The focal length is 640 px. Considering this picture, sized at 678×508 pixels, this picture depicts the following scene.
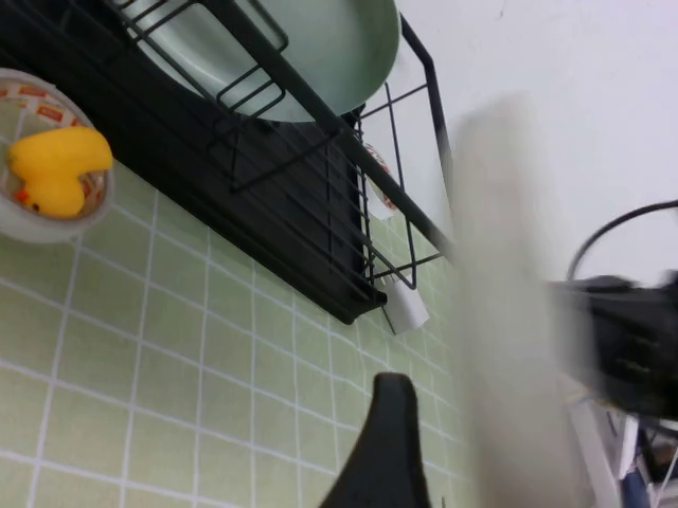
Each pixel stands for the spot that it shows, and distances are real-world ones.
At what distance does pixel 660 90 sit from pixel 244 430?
66.6 centimetres

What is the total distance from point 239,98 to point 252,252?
121 mm

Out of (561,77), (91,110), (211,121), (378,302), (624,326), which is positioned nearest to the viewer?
(624,326)

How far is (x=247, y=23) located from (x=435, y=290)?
1.955 feet

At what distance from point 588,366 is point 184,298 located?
261mm

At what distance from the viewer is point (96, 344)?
1.195 feet

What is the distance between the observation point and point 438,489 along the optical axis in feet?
0.248

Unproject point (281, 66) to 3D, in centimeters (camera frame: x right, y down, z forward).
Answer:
(-3.3, -12.0, 39.0)

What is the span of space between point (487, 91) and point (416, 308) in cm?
29.6

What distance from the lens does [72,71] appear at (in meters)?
0.390

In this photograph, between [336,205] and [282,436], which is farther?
[336,205]

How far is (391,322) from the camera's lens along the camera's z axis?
704 mm

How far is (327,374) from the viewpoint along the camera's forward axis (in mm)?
565

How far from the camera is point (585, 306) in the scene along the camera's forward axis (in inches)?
12.29

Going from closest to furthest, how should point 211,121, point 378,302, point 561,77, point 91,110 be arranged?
point 91,110
point 211,121
point 378,302
point 561,77

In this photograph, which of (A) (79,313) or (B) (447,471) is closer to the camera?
(A) (79,313)

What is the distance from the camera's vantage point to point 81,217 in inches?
14.02

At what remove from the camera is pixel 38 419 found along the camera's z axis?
319 millimetres

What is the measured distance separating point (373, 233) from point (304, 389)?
312 mm

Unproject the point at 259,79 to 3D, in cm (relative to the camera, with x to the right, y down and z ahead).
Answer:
(-5.7, -13.5, 47.5)

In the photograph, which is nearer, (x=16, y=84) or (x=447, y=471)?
(x=16, y=84)

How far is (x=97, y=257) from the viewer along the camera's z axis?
38.9 centimetres

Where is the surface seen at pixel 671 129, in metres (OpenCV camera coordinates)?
(0.437, -0.174, 0.841)
